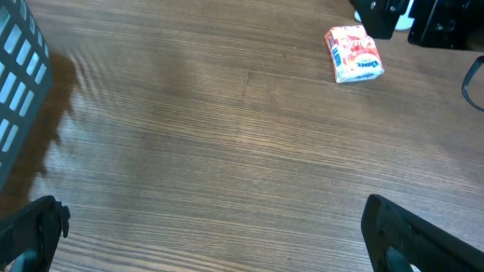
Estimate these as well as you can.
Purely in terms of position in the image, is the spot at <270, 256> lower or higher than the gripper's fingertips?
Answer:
Lower.
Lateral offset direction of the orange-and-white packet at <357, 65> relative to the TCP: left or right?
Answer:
Right.
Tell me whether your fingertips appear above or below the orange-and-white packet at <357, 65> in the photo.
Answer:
Below.
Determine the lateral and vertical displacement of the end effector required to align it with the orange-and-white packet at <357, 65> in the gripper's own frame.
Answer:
Right: 7.1 inches, down: 1.9 inches.
